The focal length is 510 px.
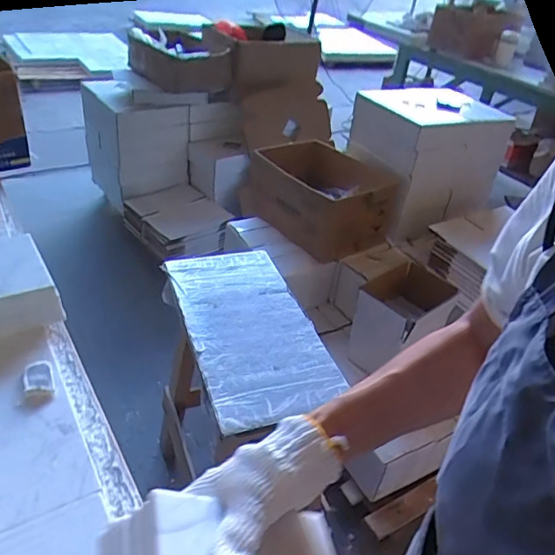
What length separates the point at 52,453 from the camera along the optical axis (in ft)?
1.88

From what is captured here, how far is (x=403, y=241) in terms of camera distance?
1.69m

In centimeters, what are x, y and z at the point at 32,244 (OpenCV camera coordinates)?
(-37.7, -5.1, 78.8)

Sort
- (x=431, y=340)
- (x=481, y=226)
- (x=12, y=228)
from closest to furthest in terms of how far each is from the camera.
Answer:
(x=431, y=340) < (x=12, y=228) < (x=481, y=226)

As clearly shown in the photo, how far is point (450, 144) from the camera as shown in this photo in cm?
160.1

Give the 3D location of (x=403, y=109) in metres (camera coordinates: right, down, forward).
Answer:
(0.391, -0.521, 1.592)

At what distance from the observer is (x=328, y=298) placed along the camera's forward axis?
1609mm

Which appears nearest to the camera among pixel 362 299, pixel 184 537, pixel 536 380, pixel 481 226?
pixel 536 380

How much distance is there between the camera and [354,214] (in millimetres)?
1533

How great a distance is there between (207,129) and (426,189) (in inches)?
43.04

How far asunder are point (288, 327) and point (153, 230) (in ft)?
4.32

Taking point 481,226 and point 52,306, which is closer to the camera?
point 52,306

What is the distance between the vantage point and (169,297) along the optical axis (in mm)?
1143

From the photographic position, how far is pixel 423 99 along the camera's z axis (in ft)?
5.41

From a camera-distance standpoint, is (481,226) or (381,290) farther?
(481,226)

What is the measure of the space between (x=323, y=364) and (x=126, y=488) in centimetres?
46.2

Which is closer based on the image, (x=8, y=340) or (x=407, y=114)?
(x=8, y=340)

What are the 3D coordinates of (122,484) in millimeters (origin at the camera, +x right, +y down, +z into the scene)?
(-170, 227, 563)

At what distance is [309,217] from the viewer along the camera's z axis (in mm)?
1558

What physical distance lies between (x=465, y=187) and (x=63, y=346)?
1.43 metres

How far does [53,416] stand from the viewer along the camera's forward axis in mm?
614

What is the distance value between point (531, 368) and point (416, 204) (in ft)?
4.88

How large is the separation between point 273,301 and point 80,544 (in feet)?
2.13
